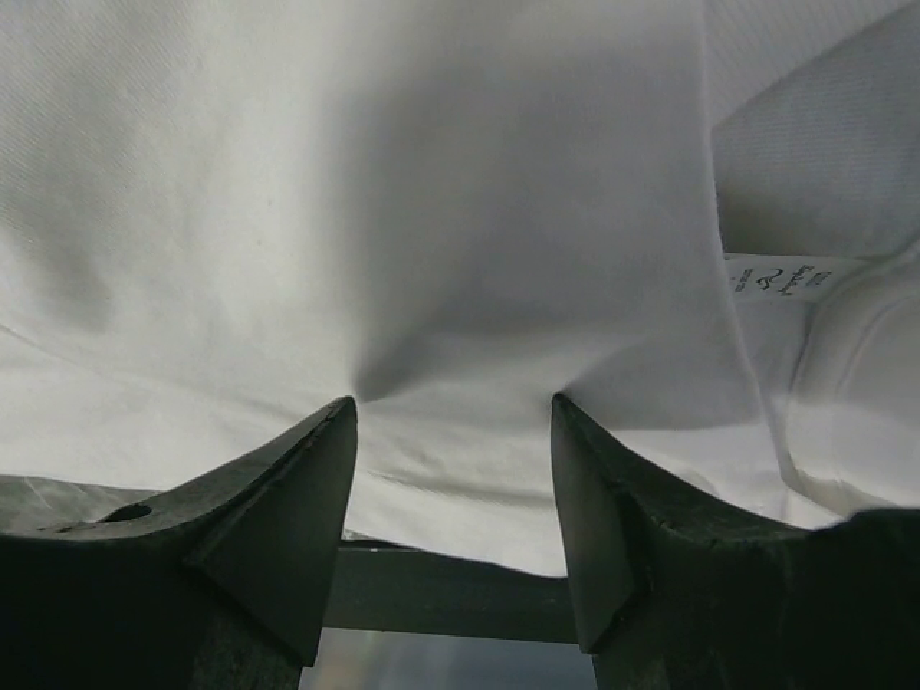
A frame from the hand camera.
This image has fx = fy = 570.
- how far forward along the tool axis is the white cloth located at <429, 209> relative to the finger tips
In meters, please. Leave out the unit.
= 0.010
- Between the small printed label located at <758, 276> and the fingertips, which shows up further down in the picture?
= the fingertips
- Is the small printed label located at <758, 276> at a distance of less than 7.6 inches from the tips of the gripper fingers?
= yes
